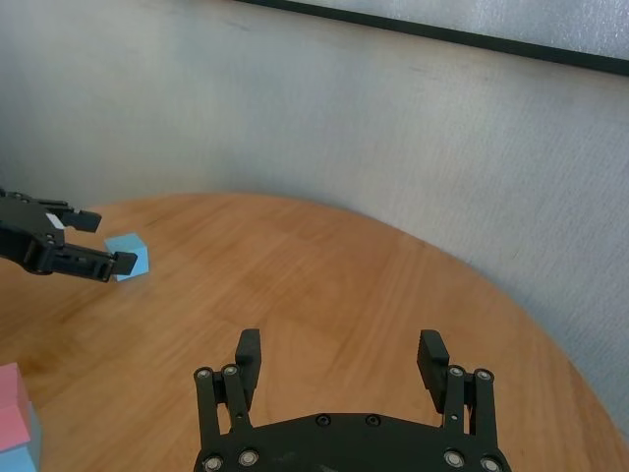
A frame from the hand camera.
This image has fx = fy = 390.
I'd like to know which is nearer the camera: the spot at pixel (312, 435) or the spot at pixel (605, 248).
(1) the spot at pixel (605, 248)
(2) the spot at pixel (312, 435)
2
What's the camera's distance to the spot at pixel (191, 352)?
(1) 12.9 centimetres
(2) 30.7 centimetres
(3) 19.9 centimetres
2
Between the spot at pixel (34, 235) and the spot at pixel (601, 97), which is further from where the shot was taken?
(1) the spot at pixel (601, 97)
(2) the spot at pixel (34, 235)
1
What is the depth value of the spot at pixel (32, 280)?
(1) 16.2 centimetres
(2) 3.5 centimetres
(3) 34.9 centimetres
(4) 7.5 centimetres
3
